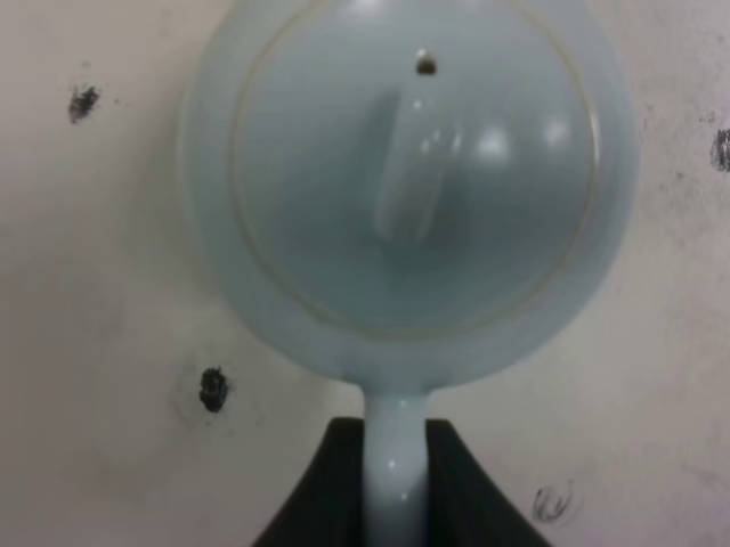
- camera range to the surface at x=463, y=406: 19.9 cm
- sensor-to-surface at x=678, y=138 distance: 18.2 cm
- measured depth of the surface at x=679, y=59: 18.0 cm
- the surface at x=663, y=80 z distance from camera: 18.1 cm
